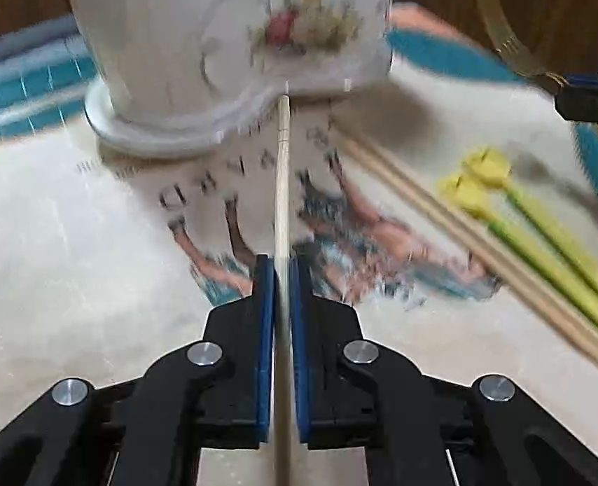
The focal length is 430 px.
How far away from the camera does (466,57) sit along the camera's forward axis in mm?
298

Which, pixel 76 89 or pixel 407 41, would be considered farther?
pixel 407 41

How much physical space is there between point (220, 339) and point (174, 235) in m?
0.097

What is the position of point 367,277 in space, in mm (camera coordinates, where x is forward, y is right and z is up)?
(173, 28, -14)

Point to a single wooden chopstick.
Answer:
[283,182]

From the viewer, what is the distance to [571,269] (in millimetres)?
176

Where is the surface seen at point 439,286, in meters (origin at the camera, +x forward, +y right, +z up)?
(0.171, 0.057, -0.019)

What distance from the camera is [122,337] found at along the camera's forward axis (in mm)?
148

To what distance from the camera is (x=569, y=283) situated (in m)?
0.166

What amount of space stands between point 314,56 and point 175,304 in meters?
0.140

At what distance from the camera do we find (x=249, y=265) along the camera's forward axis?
0.174 m

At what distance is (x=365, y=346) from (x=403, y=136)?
172mm

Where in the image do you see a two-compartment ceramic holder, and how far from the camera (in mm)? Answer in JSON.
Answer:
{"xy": [213, 1], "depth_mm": 139}

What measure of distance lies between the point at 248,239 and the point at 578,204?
181 millimetres

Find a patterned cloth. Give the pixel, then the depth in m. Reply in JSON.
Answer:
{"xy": [59, 336], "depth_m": 0.143}

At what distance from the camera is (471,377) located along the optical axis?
14.6 cm

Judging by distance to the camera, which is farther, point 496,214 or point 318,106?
point 318,106

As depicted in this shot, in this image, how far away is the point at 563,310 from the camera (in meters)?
0.164

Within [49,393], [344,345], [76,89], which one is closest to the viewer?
[49,393]

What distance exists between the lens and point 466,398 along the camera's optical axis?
7.9cm
